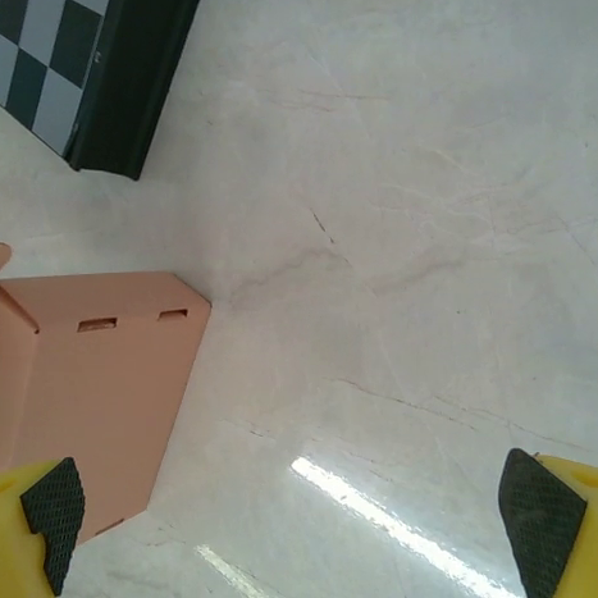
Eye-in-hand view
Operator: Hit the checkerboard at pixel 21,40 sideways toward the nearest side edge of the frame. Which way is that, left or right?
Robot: left
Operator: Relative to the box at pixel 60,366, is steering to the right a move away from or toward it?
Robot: away from
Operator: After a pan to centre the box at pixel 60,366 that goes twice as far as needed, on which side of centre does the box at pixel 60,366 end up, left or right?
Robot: right
